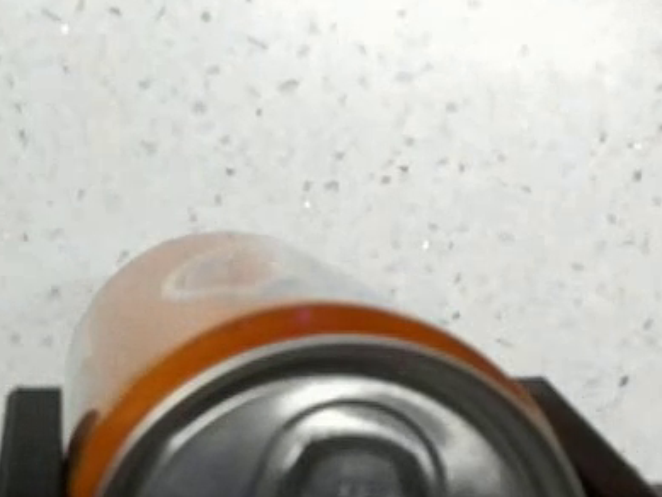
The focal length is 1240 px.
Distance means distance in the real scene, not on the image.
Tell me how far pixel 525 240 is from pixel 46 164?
110mm

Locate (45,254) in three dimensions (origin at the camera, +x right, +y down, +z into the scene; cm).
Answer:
(-6.6, 0.1, 28.2)

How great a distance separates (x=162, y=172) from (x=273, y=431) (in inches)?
6.12

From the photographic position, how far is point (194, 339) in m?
0.143

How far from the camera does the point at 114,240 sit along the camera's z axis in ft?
0.935

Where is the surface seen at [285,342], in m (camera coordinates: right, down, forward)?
(-0.005, 0.010, 0.139)

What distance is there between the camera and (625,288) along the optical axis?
0.999 ft

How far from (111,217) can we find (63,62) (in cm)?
3.7

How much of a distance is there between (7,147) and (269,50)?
6.4 cm

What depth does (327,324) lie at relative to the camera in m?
0.143

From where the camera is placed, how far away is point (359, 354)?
14.1cm

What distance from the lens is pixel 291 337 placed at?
140 mm

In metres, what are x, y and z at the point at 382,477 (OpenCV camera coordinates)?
(0.005, 0.025, 0.142)

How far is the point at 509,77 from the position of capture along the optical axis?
299mm

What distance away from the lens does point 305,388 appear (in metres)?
0.140

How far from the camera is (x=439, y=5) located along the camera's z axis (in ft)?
0.971
